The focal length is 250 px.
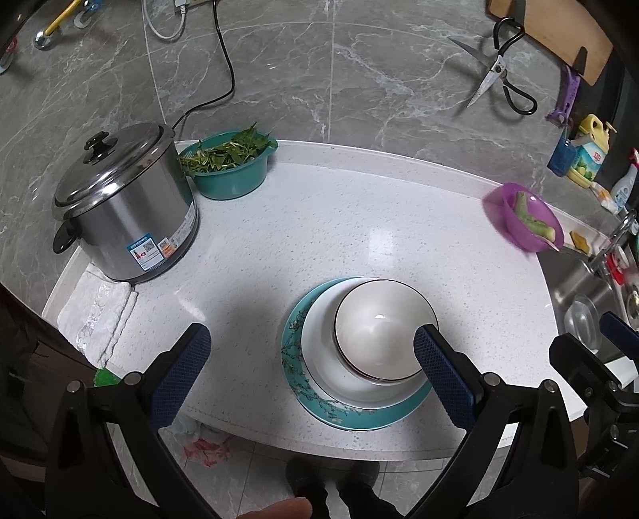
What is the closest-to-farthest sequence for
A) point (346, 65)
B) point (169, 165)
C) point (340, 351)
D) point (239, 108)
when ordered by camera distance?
1. point (340, 351)
2. point (169, 165)
3. point (346, 65)
4. point (239, 108)

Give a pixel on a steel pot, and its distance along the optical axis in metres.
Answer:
[123,203], 0.259 metres

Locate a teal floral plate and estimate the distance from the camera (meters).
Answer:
(343, 415), 0.241 meters

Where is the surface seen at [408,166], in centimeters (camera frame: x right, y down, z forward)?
(23.3, -21.9, 53.9)

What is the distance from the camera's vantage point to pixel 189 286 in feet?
1.262

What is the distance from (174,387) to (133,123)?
0.658m

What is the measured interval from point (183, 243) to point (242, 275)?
12.4 cm

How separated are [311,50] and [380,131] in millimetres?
241

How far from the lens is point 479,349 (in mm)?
317

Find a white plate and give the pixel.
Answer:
[323,359]

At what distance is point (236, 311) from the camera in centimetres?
36.1

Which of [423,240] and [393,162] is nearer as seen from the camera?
[423,240]

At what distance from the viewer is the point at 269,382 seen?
0.299 metres

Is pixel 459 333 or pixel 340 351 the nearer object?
pixel 340 351

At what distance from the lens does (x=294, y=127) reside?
1.738ft

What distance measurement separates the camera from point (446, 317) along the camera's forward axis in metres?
0.355

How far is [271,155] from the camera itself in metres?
0.589

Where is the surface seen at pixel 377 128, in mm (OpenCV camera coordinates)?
(148, -292, 492)

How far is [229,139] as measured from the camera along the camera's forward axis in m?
0.549

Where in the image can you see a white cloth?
(95, 315)

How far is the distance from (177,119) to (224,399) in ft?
2.232
